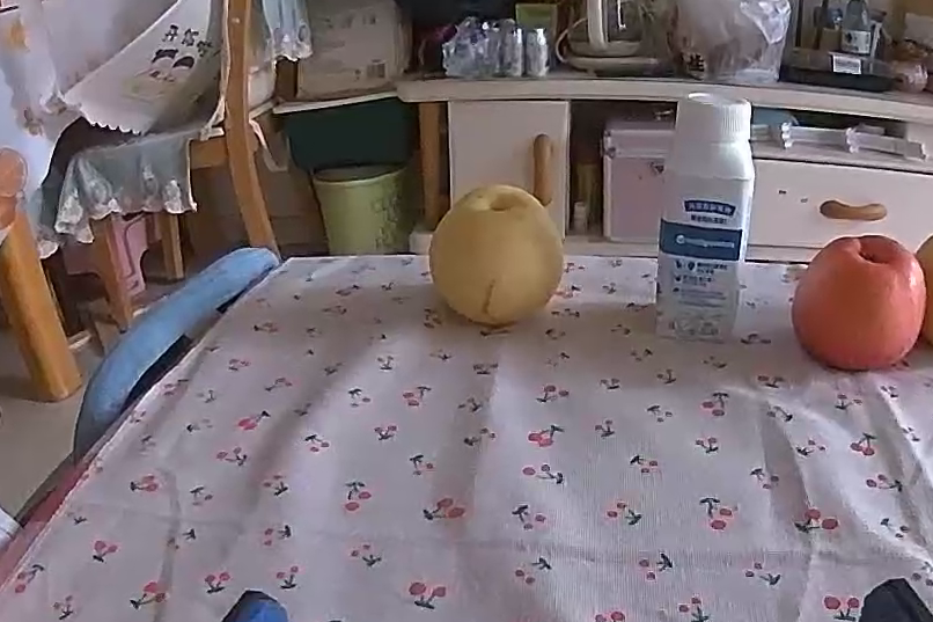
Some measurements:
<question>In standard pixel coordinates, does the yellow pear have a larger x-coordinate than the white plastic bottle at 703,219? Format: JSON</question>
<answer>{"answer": "no"}</answer>
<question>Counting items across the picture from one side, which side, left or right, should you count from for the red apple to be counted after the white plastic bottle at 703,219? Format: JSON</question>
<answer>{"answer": "left"}</answer>
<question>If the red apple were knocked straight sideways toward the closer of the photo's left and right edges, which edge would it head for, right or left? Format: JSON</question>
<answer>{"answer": "right"}</answer>
